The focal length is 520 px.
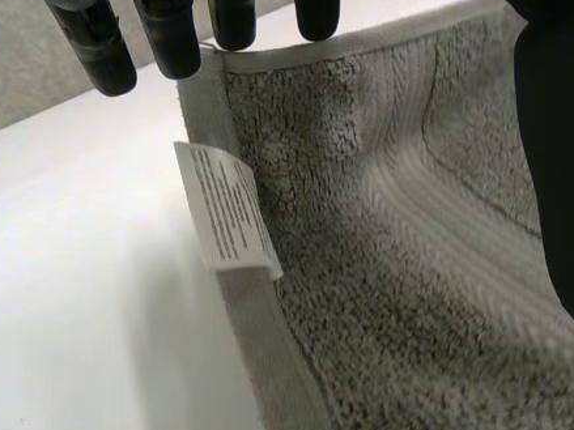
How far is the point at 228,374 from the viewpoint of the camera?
181mm

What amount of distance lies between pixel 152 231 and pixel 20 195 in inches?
6.02

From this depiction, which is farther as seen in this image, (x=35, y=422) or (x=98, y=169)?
(x=98, y=169)

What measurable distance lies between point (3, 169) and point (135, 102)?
0.379ft

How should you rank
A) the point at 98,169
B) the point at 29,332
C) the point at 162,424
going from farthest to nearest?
the point at 98,169 → the point at 29,332 → the point at 162,424

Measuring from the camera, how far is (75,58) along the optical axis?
52.1 cm

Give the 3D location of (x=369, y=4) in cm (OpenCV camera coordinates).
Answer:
(7.7, -19.5, 47.7)

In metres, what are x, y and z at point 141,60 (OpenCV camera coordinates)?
(-0.145, -0.156, 0.540)

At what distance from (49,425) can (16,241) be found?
0.520ft

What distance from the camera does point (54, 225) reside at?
318 mm

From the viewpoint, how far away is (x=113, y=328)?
22.3cm

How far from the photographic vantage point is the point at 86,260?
0.274 metres

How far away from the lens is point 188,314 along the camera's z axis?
213 mm

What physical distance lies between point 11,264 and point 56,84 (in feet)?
0.927

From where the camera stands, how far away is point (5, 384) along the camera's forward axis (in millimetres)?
219

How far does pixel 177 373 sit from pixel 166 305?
0.040m

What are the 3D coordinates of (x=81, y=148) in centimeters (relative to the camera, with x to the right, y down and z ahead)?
(-15.5, -5.1, 41.0)

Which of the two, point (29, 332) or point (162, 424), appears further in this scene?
point (29, 332)

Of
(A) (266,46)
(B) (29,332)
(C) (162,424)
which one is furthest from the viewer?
(A) (266,46)

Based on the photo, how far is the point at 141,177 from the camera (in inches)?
13.12

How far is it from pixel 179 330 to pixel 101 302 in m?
0.053

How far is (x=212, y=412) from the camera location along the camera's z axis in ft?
0.559

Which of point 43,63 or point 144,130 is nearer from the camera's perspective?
point 144,130
